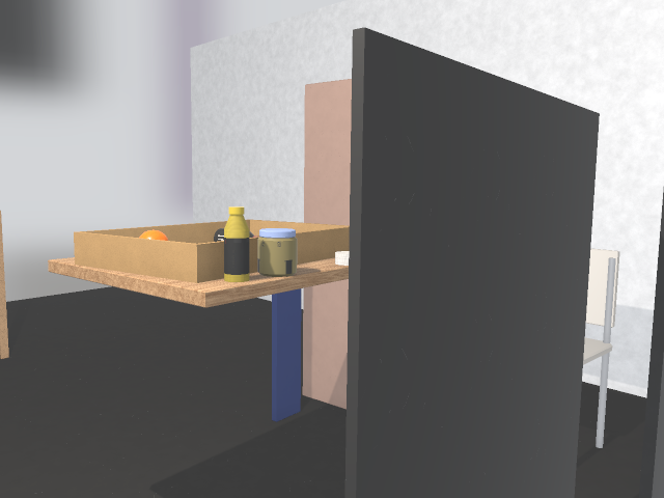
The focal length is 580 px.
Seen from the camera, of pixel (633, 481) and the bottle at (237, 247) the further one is pixel (633, 481).
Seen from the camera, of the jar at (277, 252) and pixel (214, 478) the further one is pixel (214, 478).
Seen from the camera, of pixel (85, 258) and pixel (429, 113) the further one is pixel (85, 258).
